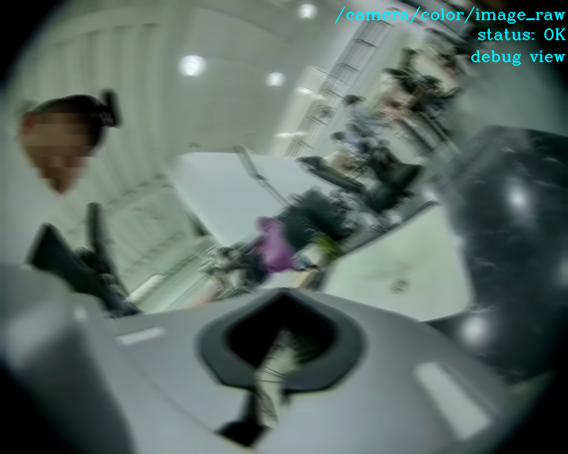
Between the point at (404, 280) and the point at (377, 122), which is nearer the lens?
Closer: the point at (404, 280)
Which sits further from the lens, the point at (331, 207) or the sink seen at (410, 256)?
The point at (331, 207) is the farther one.
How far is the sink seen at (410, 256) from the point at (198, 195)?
Estimated: 1.46 m.
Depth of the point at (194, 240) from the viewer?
The camera is 2.96 m from the point at (194, 240).
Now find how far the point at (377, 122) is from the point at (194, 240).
Straight line: 4.13 m.
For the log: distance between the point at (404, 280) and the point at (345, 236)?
approx 1.88 m
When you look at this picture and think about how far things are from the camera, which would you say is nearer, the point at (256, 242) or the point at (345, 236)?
The point at (256, 242) is closer.
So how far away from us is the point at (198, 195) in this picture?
Close to 1.16 m.
